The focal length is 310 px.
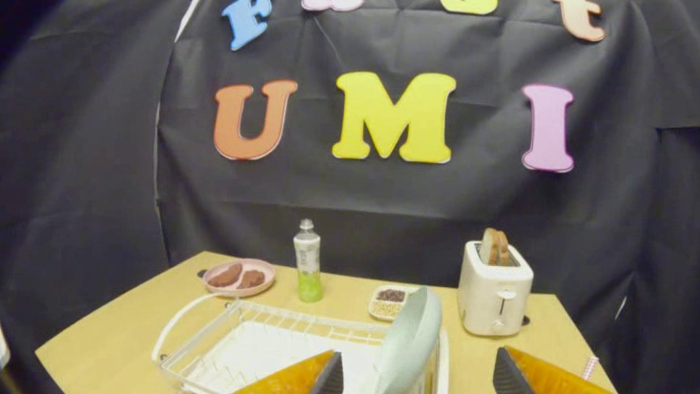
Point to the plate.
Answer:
(407, 356)

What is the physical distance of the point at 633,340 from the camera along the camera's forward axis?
1.866 feet

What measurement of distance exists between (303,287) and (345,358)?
279mm

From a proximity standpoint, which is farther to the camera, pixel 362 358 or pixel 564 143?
pixel 564 143

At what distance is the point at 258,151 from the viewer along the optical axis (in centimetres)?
100.0

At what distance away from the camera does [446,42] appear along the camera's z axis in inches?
32.29

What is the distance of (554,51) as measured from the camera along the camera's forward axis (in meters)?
0.731

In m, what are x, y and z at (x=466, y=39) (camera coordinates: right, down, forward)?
(0.325, -0.591, 0.804)

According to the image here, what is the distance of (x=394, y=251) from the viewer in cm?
94.0

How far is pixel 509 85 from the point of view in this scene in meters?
0.795

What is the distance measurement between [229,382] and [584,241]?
105.0 cm

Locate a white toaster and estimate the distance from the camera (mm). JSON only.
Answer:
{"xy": [495, 292], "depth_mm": 521}

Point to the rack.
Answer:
(202, 342)

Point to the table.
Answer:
[116,361]

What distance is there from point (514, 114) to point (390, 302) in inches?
28.00

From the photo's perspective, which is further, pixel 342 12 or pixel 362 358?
pixel 342 12

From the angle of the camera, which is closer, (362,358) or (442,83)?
(362,358)

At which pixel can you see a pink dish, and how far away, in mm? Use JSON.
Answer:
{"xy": [238, 277], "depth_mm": 822}

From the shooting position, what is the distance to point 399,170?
0.914m

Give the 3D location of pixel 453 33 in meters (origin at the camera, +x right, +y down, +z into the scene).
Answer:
(0.283, -0.612, 0.809)

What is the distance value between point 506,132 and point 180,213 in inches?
47.70

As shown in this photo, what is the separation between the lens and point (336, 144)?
0.949m
